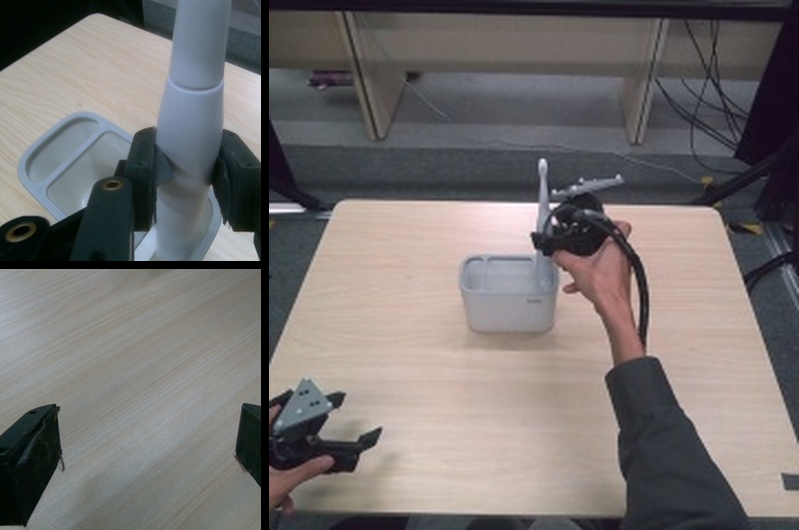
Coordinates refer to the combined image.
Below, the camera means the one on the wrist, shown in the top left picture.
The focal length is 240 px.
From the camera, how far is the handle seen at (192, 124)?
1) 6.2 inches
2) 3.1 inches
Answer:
2
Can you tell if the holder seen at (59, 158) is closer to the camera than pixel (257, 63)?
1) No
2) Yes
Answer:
2
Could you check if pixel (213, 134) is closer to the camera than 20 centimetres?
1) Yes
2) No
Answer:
1
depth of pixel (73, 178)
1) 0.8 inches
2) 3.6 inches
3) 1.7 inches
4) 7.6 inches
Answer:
4
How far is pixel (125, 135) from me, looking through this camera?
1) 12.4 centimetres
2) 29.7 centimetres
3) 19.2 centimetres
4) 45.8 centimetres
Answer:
3
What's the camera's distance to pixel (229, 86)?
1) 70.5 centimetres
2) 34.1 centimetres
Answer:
2
